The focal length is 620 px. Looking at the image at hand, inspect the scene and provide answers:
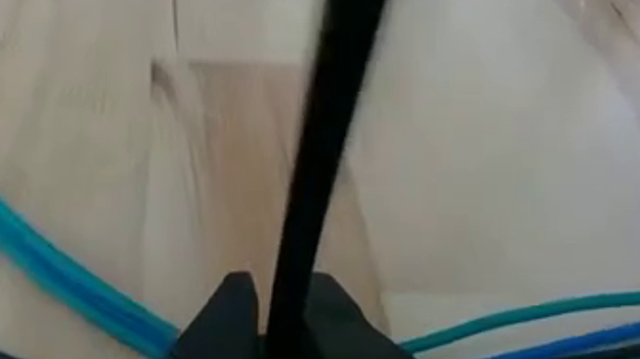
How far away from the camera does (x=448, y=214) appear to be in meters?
0.147

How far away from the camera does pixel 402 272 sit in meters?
0.133

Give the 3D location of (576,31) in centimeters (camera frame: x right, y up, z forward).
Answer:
(7.9, 4.7, 21.2)

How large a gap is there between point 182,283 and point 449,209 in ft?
0.213

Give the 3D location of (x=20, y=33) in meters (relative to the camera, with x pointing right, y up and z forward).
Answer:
(-0.082, 0.040, 0.159)

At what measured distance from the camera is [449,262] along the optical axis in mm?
138

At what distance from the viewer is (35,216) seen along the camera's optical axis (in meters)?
0.122

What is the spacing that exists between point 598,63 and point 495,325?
108mm

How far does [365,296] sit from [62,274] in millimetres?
61

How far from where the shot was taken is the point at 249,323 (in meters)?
0.084

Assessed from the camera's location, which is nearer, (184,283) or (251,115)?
(184,283)

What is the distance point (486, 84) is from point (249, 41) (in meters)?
0.068

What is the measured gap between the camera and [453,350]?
0.124 metres

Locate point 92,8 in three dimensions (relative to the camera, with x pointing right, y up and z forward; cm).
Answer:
(-6.6, 5.0, 17.2)

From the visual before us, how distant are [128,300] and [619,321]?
0.327 ft

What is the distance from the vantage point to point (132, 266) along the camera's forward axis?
0.119 meters

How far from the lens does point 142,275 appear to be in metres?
0.118

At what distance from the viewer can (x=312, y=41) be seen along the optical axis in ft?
0.598

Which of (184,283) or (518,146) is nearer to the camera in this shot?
(184,283)

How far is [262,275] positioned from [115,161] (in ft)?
0.143
